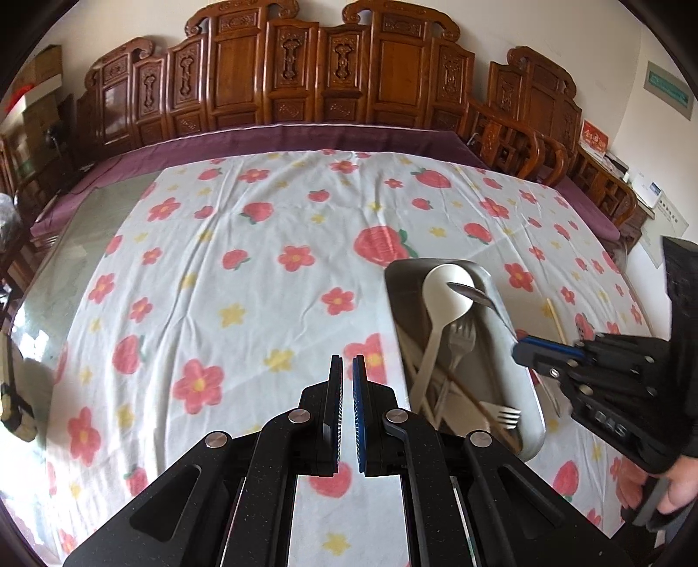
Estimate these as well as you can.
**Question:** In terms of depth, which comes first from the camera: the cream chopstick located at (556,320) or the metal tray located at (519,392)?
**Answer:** The metal tray.

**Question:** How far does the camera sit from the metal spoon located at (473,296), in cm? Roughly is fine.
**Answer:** 25cm.

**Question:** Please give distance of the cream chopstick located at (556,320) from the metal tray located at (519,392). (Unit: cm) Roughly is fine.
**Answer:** 17cm.

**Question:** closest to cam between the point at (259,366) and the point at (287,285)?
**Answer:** The point at (259,366).

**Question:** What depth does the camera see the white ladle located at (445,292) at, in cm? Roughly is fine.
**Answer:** 27cm.

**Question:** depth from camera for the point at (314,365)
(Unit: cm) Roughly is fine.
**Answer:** 24cm.

